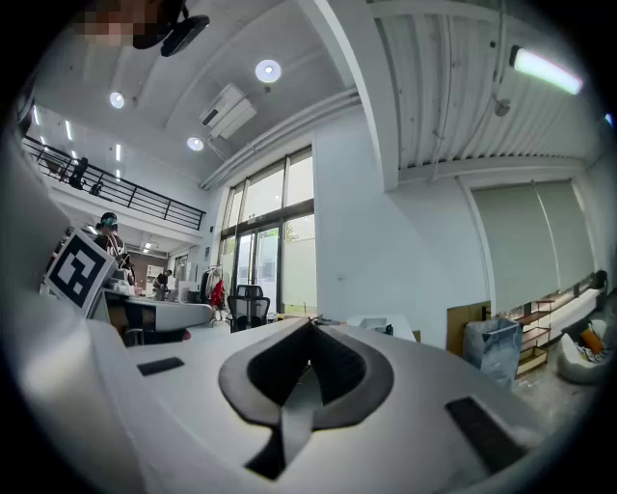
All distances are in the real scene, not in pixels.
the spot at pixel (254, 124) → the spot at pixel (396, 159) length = 4.10 metres.
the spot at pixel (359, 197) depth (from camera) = 2.09 metres.
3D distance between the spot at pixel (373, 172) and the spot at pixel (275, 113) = 3.18 metres.
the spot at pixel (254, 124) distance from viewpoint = 3.34 metres.
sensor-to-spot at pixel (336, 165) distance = 2.43 metres.
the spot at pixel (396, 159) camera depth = 1.32 metres.
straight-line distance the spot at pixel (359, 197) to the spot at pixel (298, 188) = 1.60 metres.
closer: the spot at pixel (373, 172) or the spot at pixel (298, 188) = The spot at pixel (373, 172).
